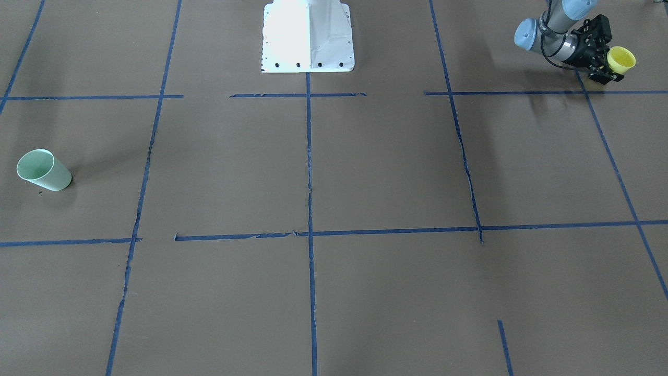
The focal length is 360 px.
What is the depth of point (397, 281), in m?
0.804
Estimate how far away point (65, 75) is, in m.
0.983
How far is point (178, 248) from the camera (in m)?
0.809
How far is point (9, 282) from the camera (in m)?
0.759
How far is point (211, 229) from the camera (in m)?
0.831
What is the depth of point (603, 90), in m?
1.052
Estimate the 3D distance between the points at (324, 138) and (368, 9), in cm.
49.4
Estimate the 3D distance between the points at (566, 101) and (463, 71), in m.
0.298
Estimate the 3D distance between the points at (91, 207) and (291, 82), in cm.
58.8
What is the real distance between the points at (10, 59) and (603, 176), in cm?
163.2
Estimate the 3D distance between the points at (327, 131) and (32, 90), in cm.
79.8
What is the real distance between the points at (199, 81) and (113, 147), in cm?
28.4
